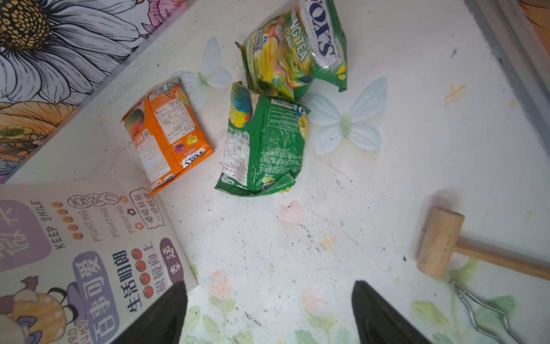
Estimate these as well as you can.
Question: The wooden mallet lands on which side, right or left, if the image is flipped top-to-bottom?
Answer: right

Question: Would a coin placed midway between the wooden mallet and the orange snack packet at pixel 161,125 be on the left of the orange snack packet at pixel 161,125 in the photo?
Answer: no

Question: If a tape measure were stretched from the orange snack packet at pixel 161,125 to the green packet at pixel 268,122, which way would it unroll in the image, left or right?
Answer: right

